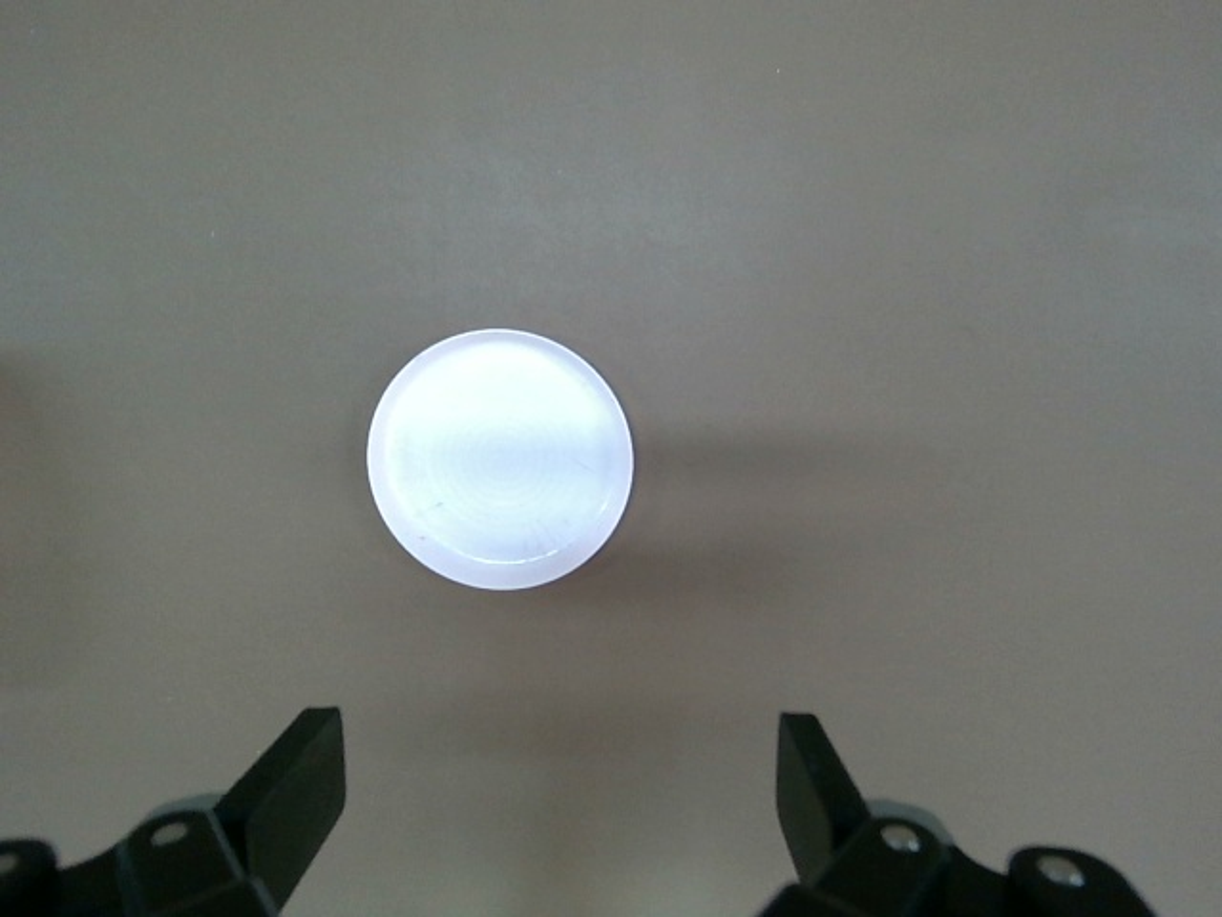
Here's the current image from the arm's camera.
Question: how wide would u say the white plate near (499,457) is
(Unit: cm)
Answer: Something like 18.4 cm.

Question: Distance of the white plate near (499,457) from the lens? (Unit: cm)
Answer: Roughly 52.8 cm from the viewpoint.

